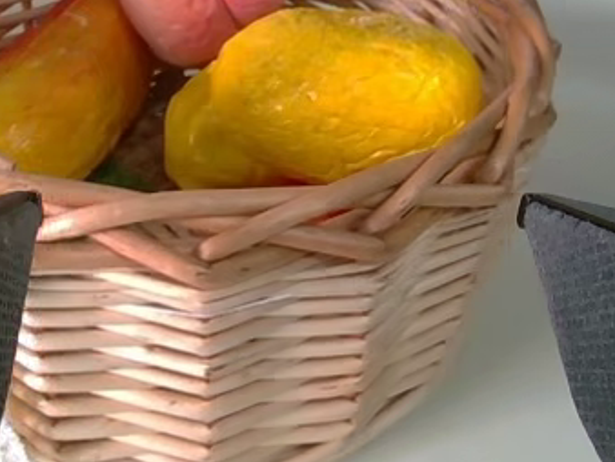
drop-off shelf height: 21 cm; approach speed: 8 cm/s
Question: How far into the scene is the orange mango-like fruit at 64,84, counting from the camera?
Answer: Roughly 0.236 m.

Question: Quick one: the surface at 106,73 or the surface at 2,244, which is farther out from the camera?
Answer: I'd go with the surface at 106,73.

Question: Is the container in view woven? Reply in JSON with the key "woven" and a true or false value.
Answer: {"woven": true}

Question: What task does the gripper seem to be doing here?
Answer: Reaching for a basket of fruit

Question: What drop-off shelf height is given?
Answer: The drop-off shelf height is given as 21 cm.

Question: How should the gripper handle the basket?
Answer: Grip the rim gently and keep it level

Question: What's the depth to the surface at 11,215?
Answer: Approximately 0.092 m.

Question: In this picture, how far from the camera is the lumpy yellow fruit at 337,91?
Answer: The lumpy yellow fruit at 337,91 sits about 0.187 m away.

